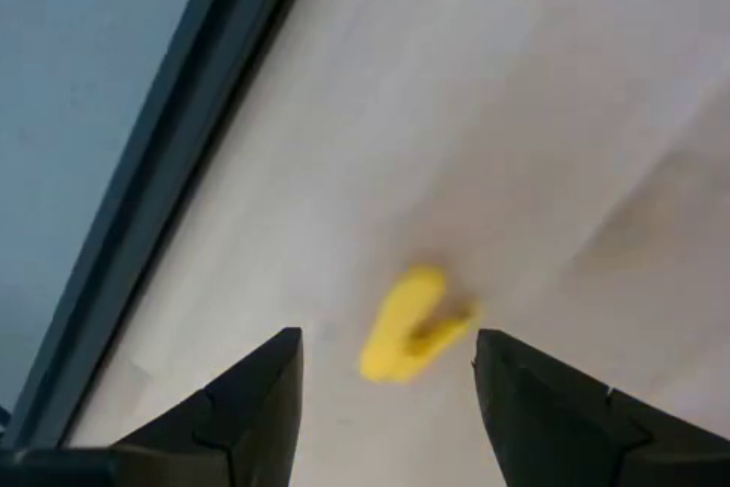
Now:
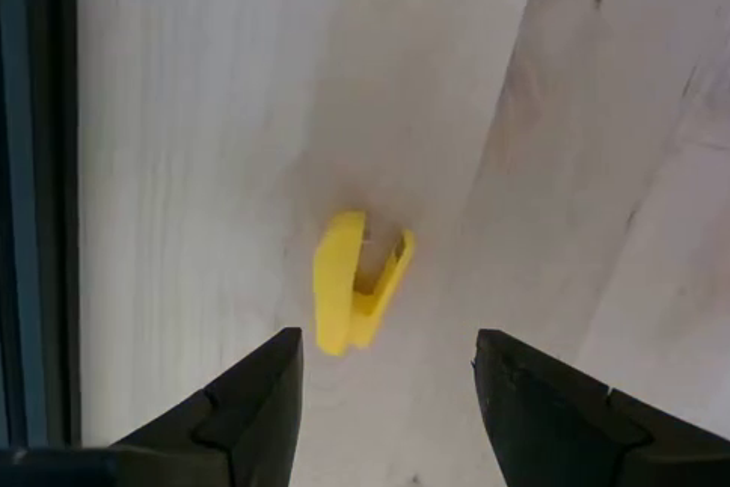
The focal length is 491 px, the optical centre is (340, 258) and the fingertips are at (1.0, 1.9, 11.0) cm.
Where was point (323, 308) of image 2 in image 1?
[375, 340]
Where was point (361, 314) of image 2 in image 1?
[408, 353]
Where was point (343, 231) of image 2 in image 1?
[423, 285]
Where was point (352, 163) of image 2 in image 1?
[452, 231]
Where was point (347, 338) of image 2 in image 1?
[390, 371]
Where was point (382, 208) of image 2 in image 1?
[463, 276]
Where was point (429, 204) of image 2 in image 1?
[505, 288]
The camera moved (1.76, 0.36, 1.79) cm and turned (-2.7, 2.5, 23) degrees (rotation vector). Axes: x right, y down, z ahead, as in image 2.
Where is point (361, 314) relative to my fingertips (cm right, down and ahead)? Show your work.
Match in image 1: (408, 353)
Lens distortion: small
With the camera's turn undone = (408, 353) rotated by (2.7, -2.5, -23) degrees = (413, 300)
Parallax in x = 413 − 361 = 52 px
Pixels from centre = 413 − 340 = 73 px
Depth = (focal length × move right − pixels from centre × move ahead) / parallax = (491 × 1.76 − 73 × 1.79) / 52 = (864.16 − 130.67) / 52 = 733.49 / 52 = 14.1 cm
Right of the camera = (x − centre x) × depth / focal length = (361 − 340) × 14.1 / 491 = 0.6 cm
Down from the camera = (y − centre y) × depth / focal length = (314 − 258) × 14.1 / 491 = 1.6 cm
Offset = (right, down, depth) − fingertips = (0.6, 1.6, 14.1) − (1.0, 1.9, 11.0) = (-0.4, -0.3, 3.1) cm
Between the fingers? no
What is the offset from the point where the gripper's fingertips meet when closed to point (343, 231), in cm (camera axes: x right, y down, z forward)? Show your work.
Match in image 1: (423, 285)
Lens distortion: small
With the camera's turn undone = (423, 285) rotated by (2.7, -2.5, -23) degrees = (401, 232)
Parallax in x = 401 − 343 = 58 px
Pixels from centre = 401 − 340 = 61 px
Depth = (focal length × move right − pixels from centre × move ahead) / parallax = (491 × 1.76 − 61 × 1.79) / 58 = (864.16 − 109.19) / 58 = 754.97 / 58 = 13.0 cm
Right of the camera = (x − centre x) × depth / focal length = (343 − 340) × 13.0 / 491 = 0.1 cm
Down from the camera = (y − centre y) × depth / focal length = (231 − 258) × 13.0 / 491 = -0.7 cm
Offset = (right, down, depth) − fingertips = (0.1, -0.7, 13.0) − (1.0, 1.9, 11.0) = (-0.9, -2.6, 2.0) cm
Between the fingers? no
